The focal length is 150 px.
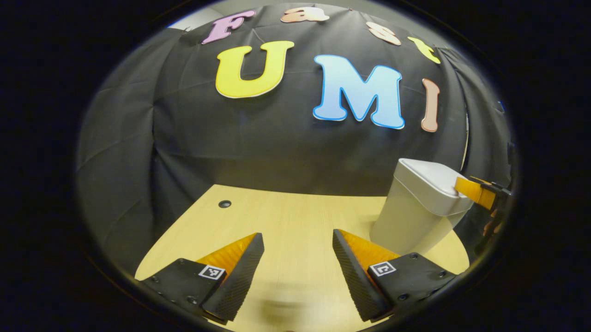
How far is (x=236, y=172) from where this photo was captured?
2.057 feet

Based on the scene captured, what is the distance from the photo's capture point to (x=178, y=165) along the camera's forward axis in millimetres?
631

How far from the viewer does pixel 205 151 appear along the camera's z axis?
0.59 m

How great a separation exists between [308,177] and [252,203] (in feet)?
0.85

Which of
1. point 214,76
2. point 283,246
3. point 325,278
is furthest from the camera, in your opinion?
point 214,76

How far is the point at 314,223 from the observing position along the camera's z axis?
0.48 metres

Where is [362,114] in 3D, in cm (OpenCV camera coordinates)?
(25.7, -24.1, 48.4)

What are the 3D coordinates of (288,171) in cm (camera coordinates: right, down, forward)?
(-2.8, 0.6, 60.8)

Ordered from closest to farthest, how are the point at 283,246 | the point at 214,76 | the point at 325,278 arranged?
the point at 325,278 < the point at 283,246 < the point at 214,76

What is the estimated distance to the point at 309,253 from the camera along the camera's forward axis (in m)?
0.35

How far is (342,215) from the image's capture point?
527mm

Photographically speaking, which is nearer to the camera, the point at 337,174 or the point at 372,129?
the point at 372,129

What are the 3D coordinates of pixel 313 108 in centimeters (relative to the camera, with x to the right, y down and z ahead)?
(6.8, -25.5, 49.6)

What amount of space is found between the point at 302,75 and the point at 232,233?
0.67 metres

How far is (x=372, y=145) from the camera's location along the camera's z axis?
53.2 centimetres

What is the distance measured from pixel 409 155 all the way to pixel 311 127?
1.423ft

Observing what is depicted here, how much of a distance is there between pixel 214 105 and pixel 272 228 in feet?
1.94

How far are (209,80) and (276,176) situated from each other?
1.927 ft

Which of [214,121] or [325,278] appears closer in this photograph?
[325,278]

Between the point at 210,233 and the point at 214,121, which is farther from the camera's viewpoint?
the point at 214,121

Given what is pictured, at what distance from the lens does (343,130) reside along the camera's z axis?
52.3 centimetres

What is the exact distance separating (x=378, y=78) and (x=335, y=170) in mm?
486

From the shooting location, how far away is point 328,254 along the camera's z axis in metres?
0.35
